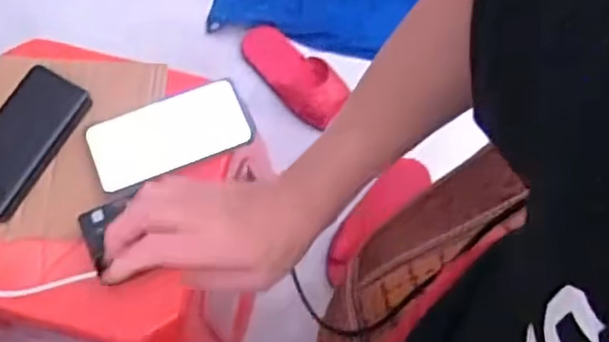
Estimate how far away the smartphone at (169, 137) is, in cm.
67.4
